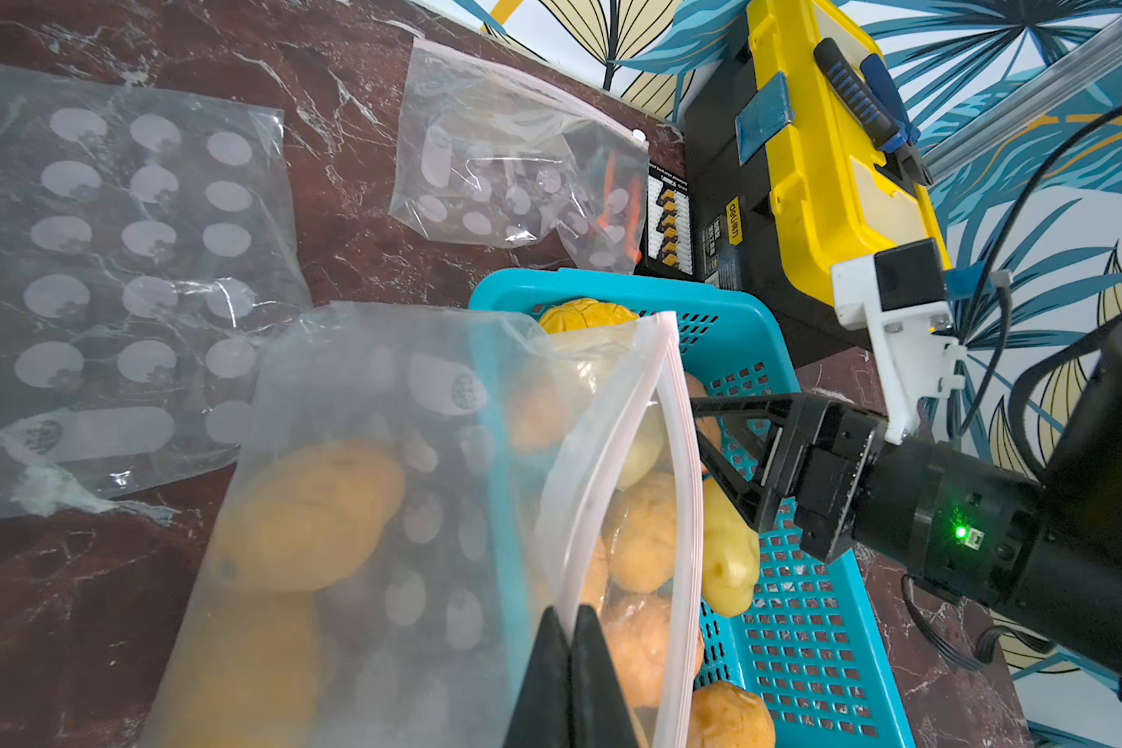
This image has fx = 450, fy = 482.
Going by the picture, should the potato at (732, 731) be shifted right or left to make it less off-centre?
Left
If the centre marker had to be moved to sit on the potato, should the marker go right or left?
Right
